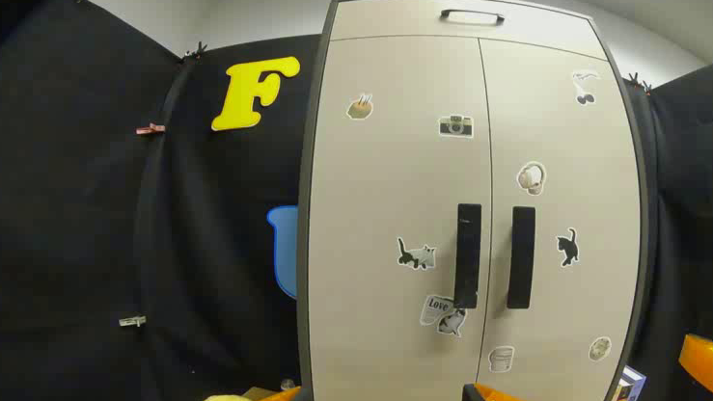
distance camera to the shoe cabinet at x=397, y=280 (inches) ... 15.6
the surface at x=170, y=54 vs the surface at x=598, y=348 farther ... surface at x=170, y=54
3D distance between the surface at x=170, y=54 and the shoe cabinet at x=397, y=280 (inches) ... 50.7
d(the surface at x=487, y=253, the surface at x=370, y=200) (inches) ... 7.0
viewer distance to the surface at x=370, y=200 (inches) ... 16.5
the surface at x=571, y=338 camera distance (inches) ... 12.9
